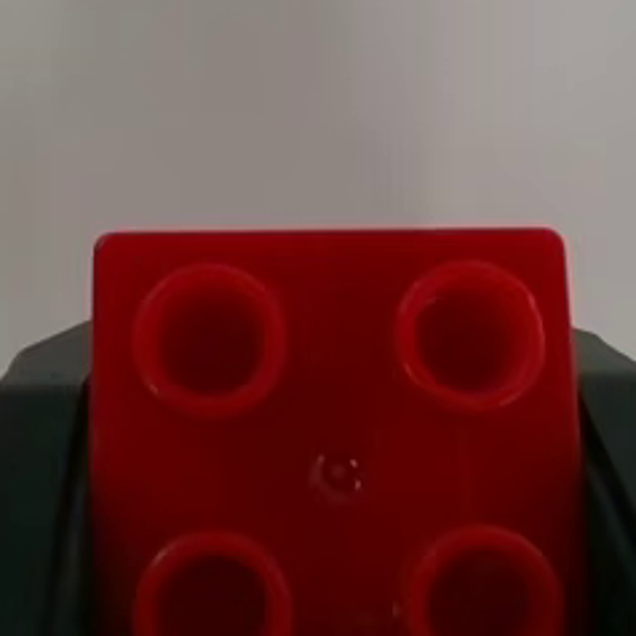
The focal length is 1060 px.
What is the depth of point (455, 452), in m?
0.069
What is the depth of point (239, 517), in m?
0.068
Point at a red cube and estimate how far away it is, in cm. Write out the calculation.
Location: (332, 442)
Endpoints: (92, 483), (581, 474)
Apparent span = √((581 − 92)² + (483 − 474)²) = 489 px
True span ≈ 3.2 cm
Distance from the camera = focal length × true span ÷ apparent span = 1060 × 3.2 ÷ 489 = 6.9 cm
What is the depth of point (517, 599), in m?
0.066
